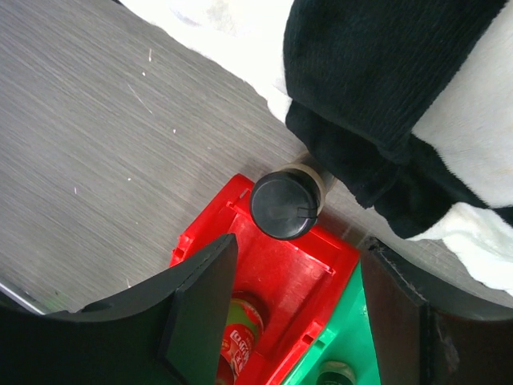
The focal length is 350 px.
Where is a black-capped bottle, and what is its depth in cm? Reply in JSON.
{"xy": [285, 204], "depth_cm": 19.6}
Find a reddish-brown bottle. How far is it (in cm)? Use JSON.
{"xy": [245, 314], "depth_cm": 30.8}
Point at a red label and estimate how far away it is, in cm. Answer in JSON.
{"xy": [238, 350], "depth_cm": 27.9}
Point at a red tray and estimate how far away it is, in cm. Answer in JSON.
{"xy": [288, 269], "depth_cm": 32.4}
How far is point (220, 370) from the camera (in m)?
0.256
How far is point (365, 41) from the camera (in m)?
0.116
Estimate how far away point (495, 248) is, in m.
0.203
